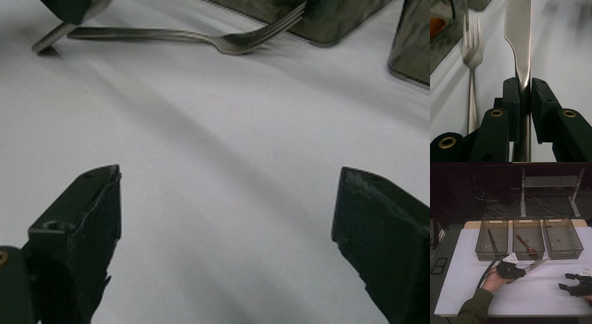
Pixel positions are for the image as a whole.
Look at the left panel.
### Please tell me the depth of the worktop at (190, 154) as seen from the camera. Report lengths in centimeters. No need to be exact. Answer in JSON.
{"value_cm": 18}

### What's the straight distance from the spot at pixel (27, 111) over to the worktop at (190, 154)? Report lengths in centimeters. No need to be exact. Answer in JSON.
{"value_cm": 12}

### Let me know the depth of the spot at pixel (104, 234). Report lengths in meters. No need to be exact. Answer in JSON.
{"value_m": 0.08}

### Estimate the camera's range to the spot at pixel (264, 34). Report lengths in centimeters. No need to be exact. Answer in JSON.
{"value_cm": 22}

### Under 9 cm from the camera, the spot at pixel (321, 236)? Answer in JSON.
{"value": false}

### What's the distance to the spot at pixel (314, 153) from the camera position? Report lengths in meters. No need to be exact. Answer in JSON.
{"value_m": 0.17}

